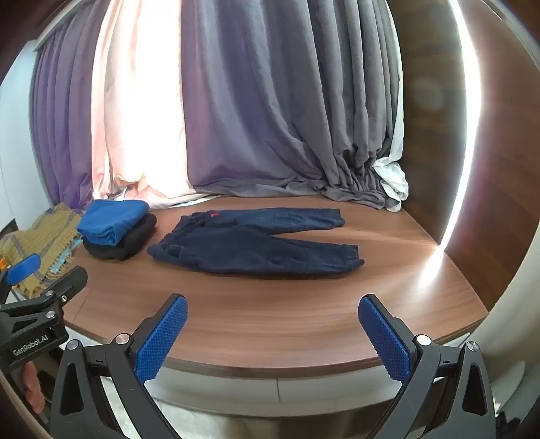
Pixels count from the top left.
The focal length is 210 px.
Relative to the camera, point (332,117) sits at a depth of 53.1 cm.
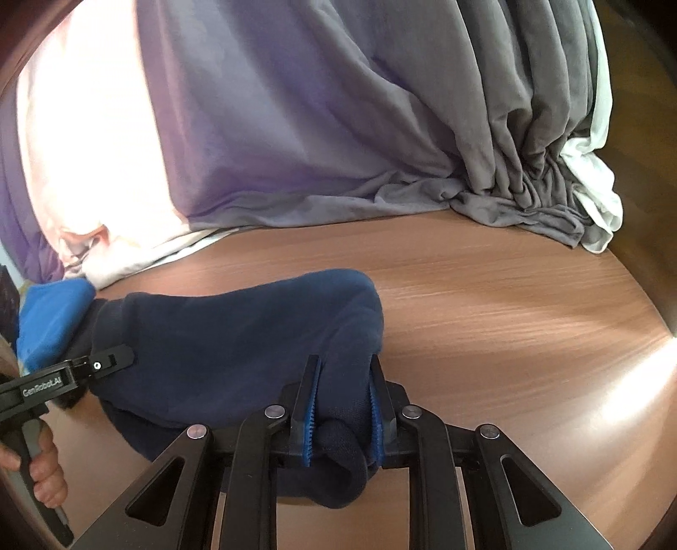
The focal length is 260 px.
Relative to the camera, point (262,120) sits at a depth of 29.3 cm.
